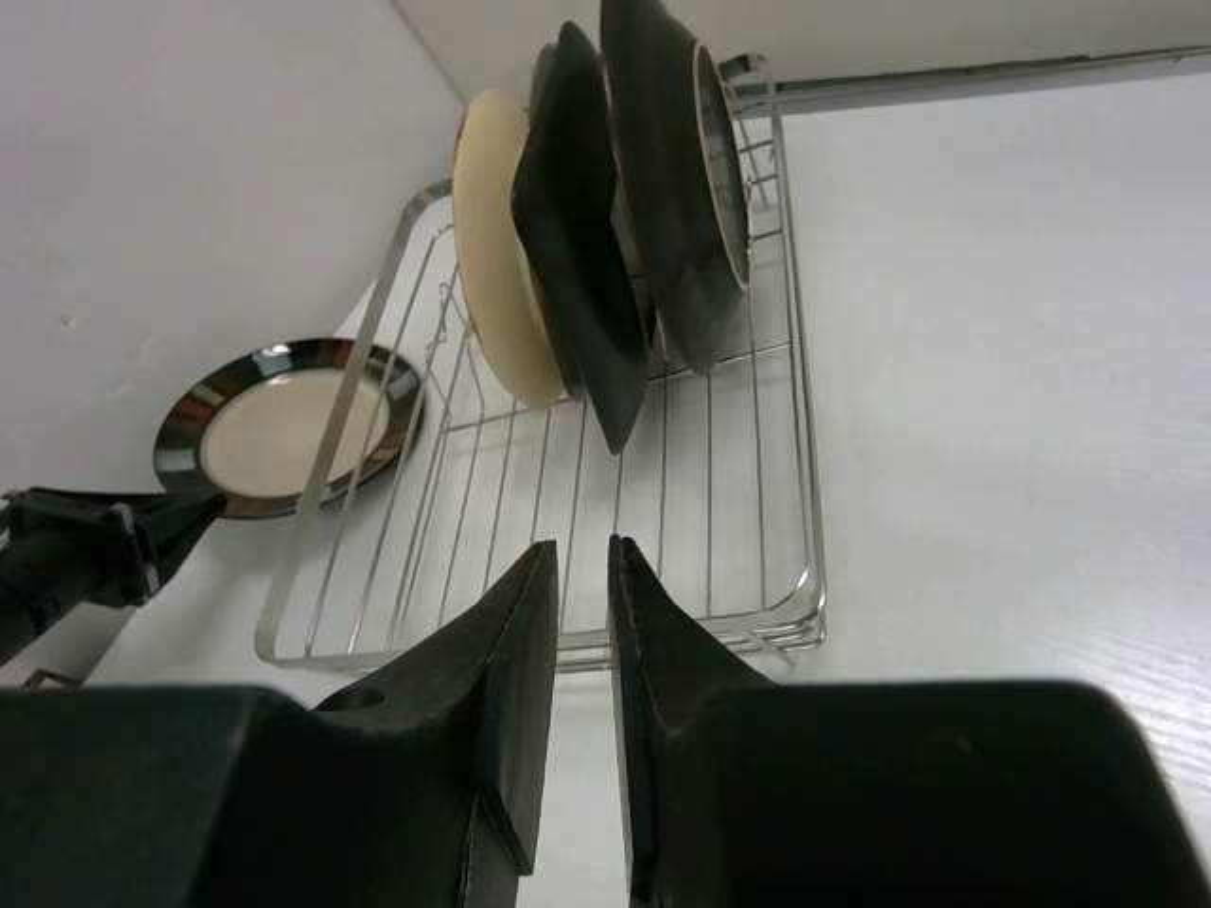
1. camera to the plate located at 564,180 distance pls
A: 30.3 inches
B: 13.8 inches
B
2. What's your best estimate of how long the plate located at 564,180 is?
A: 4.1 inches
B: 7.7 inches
B
